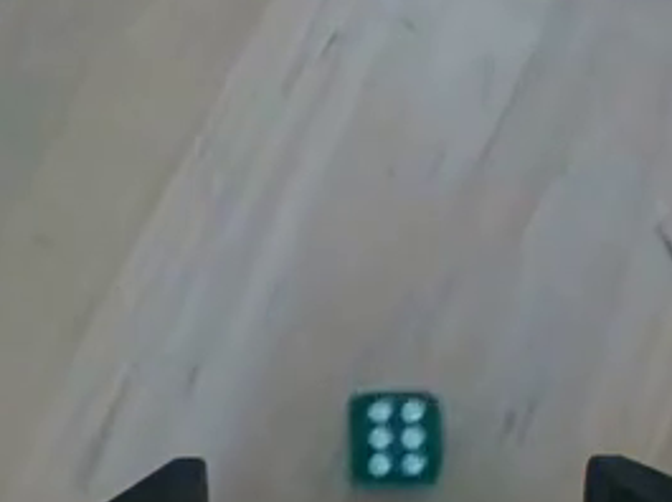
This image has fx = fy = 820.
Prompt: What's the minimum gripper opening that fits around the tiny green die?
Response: Around 1.4 cm across.

